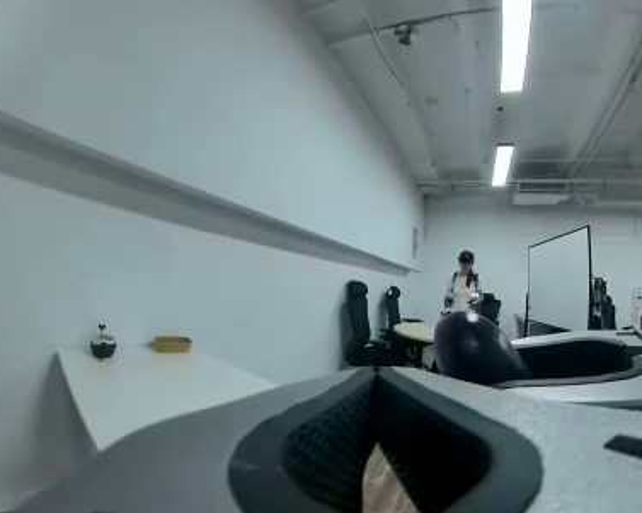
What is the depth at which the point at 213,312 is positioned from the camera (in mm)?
1415

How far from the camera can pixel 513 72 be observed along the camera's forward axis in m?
1.338

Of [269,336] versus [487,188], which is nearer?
[269,336]

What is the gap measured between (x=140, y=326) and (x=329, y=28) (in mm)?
2445

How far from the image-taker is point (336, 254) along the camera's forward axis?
2437 mm

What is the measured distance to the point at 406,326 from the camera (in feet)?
8.242

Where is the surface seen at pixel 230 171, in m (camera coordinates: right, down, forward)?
(-0.472, -0.429, 1.286)

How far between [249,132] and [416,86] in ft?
6.865

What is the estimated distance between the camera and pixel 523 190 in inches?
132.02

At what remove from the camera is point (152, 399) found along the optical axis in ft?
2.253

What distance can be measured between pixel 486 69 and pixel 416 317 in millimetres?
4085

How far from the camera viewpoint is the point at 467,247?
14.107 ft

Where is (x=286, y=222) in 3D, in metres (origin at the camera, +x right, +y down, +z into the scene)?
(-0.221, -0.217, 1.662)

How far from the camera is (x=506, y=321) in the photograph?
372.6cm

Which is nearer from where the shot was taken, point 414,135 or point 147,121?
point 147,121

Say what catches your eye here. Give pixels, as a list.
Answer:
- eggplant (472, 346)

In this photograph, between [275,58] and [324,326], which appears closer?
[275,58]

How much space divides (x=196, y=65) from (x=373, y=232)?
7.250 ft
